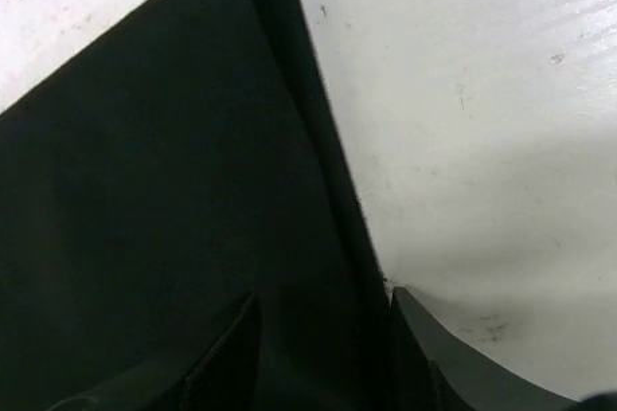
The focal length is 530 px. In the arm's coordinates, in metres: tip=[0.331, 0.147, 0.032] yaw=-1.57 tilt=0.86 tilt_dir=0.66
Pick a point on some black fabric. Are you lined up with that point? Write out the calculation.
Black fabric: at (153, 187)
Where the gripper would land if lowered straight down: (344, 292)
Error right in the image: about -0.082 m
Error up in the image: about 0.027 m
Image right, in the arm's axes = (cos(yaw), sin(yaw)) = (cos(-1.57), sin(-1.57)) = (0.001, -1.000)
Image up, in the arm's axes = (-sin(yaw), cos(yaw)) = (1.000, 0.001)
Move = error right * image right + error up * image up = -0.082 * (0.001, -1.000) + 0.027 * (1.000, 0.001) = (0.027, 0.082) m
Target = tip + move = (0.331, 0.147) + (0.027, 0.082) = (0.358, 0.229) m
Distance to move = sqrt(0.027^2 + 0.082^2) = 0.086 m
Lined up (within 0.02 m)? 0.086 >= 0.02, so no
